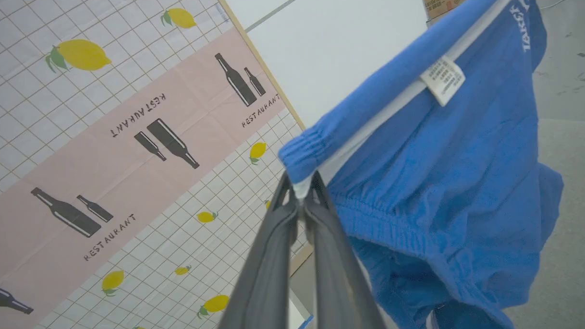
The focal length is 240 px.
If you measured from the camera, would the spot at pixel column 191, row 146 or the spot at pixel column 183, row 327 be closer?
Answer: The spot at pixel column 191, row 146
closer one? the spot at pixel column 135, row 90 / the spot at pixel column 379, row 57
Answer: The spot at pixel column 135, row 90
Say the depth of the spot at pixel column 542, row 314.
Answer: 32.4 cm
